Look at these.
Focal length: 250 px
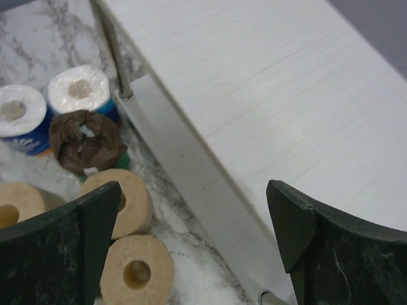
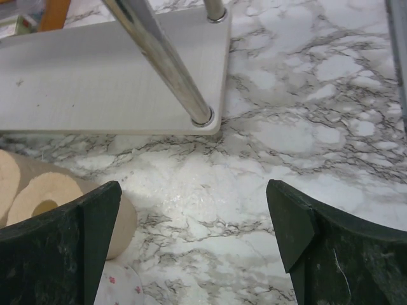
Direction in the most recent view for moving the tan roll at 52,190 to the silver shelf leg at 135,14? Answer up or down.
up
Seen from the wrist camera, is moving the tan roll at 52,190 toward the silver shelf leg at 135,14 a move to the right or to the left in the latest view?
right
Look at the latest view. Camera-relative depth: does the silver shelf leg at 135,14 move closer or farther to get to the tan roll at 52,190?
farther
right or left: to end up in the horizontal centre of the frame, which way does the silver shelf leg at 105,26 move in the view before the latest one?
right
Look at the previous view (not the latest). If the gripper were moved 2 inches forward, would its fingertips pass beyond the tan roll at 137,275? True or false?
True.
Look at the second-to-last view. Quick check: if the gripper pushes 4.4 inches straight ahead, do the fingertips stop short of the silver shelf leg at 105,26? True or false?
True.
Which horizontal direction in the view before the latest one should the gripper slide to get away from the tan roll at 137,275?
right
